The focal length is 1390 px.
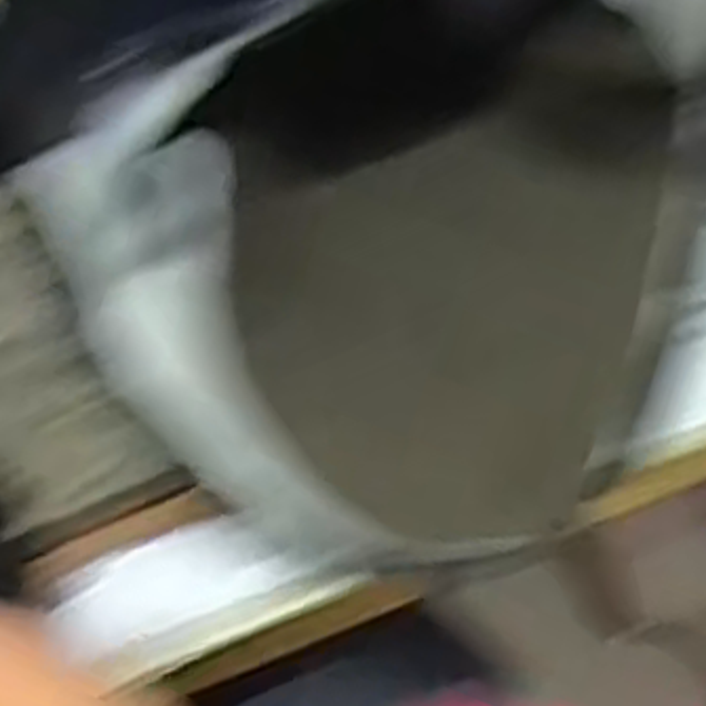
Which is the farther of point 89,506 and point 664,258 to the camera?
point 664,258

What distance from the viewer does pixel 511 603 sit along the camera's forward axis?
115.4 centimetres

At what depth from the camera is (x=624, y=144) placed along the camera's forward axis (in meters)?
0.479

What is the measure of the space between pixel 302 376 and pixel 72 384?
82 mm

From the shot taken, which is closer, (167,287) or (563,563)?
(167,287)

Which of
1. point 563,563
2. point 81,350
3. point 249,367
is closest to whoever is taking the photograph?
point 249,367

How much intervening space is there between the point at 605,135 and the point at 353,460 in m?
0.153

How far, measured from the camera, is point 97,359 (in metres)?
0.446

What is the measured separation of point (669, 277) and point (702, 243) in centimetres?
2.0

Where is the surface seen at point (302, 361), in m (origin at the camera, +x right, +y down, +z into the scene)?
(-0.015, 0.003, 0.412)

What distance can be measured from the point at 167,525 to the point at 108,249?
3.46 inches

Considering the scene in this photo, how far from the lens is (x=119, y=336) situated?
0.442 meters

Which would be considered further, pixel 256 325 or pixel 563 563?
pixel 563 563

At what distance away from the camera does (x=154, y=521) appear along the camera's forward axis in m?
0.439

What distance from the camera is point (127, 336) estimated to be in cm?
44.0

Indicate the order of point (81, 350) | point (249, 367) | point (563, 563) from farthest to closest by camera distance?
point (563, 563) > point (81, 350) > point (249, 367)

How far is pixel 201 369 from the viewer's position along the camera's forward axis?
42.0 centimetres

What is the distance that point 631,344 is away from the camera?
466mm

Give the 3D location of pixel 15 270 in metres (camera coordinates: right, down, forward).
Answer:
(-0.112, -0.027, 0.472)

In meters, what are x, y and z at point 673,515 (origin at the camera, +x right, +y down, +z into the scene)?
(0.271, 0.137, 1.158)

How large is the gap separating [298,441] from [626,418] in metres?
0.119

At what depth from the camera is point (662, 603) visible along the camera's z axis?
1.172 metres

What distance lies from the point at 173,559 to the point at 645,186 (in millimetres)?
203
